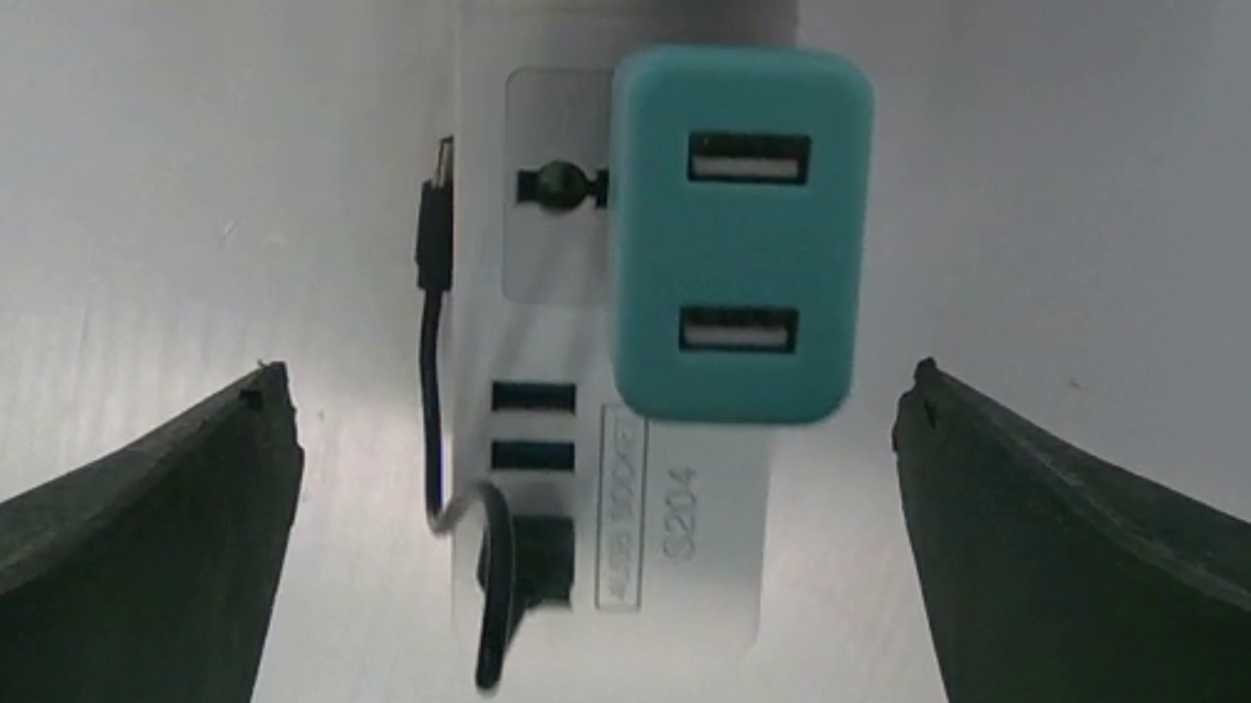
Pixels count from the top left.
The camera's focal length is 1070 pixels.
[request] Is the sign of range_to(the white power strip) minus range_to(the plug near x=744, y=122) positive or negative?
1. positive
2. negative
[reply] 1
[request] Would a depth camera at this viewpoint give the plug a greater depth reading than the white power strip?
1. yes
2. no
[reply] 2
